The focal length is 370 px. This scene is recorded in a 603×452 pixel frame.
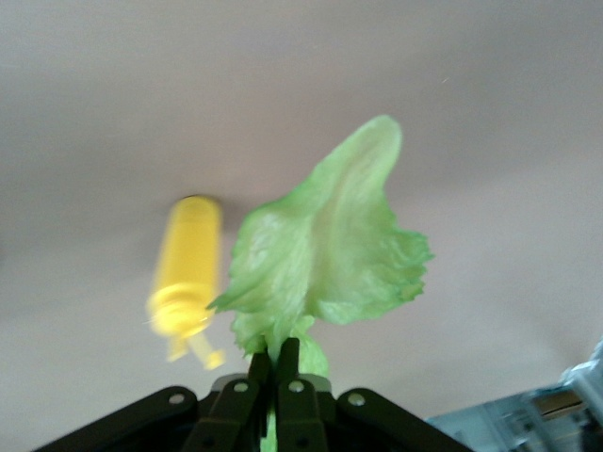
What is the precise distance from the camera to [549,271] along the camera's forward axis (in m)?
0.545

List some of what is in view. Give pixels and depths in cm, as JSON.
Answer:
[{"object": "lettuce leaf", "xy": [325, 254], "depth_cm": 14.2}, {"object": "blurred yellow bottle", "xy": [186, 268], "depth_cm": 28.7}]

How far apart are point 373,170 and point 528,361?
2.480 feet

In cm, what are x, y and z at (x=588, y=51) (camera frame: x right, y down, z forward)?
(27.4, -17.0, 34.9)

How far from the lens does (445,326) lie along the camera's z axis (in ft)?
1.923

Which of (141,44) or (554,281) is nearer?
(141,44)

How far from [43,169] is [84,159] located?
39mm

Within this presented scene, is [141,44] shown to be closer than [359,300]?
No

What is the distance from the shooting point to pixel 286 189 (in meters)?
0.388

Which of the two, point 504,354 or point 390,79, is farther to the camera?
point 504,354

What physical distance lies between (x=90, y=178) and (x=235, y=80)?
168 mm

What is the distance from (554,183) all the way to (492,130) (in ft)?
0.428

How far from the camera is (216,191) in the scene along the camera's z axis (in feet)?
1.235

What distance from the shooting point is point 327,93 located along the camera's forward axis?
334 mm

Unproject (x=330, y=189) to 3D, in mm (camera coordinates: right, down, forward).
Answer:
(10, -14, 133)

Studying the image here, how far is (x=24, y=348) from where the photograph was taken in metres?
0.468

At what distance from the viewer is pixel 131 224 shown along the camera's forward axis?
1.259ft

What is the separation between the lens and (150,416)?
10.1 centimetres
